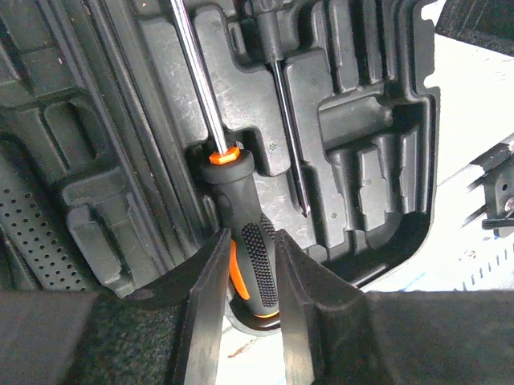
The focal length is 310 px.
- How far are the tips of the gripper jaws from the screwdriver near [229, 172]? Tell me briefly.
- The gap between the jaw tips and the screwdriver near [229, 172] is about 33 millimetres.
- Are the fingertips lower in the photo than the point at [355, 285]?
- No.
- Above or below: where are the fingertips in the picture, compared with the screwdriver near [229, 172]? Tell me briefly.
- The fingertips appear below the screwdriver near [229, 172] in the picture.
